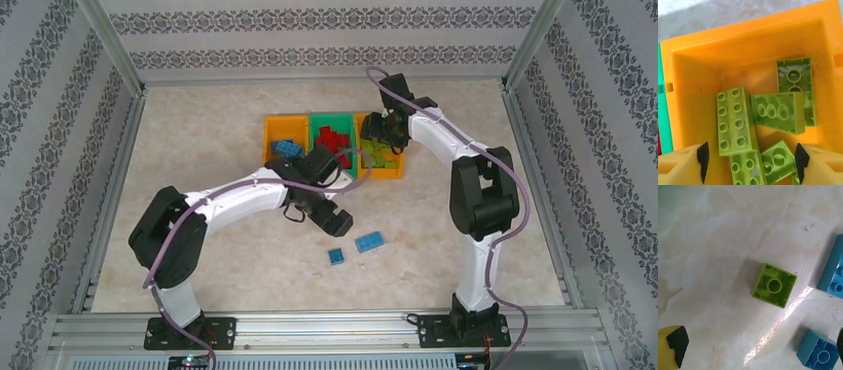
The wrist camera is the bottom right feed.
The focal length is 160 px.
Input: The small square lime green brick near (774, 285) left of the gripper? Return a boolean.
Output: false
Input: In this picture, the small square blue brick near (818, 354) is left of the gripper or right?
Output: right
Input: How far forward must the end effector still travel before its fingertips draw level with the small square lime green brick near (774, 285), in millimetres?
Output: approx. 58 millimetres
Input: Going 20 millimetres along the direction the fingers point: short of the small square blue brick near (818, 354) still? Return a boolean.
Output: true
